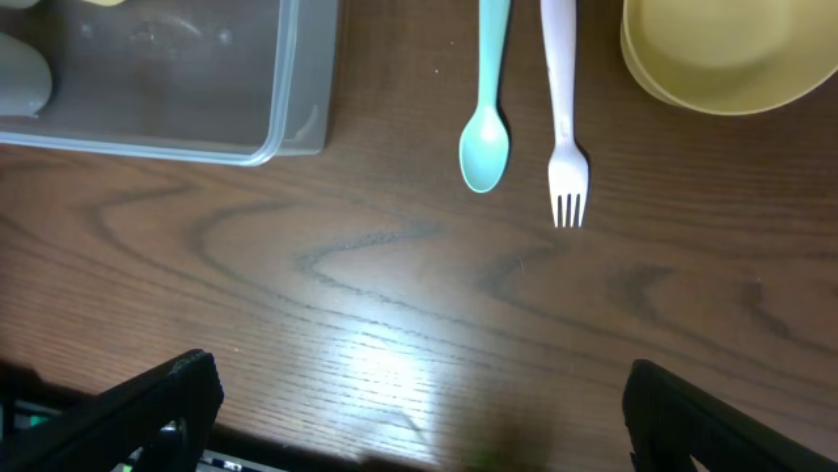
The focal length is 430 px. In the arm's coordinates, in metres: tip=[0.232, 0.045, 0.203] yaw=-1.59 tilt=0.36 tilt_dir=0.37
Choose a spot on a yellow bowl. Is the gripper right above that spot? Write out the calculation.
Yellow bowl: at (726, 57)
Where the gripper would land: (459, 253)
Offset right in the image ≈ 0.166 m
Offset up in the image ≈ 0.129 m
Image right, in the arm's axes = (cos(yaw), sin(yaw)) = (cos(-1.59), sin(-1.59)) = (-0.019, -1.000)
Image up, in the arm's axes = (-sin(yaw), cos(yaw)) = (1.000, -0.019)
Move = offset right × image right + offset up × image up = 0.166 × (-0.019, -1.000) + 0.129 × (1.000, -0.019) = (0.126, -0.168) m
Goal = tip + move = (0.232, 0.045) + (0.126, -0.168) = (0.358, -0.123) m
Distance to move = √(0.126² + (-0.168)²) = 0.210 m
Lined up (within 0.02 m)? 0.210 ≥ 0.02, so no
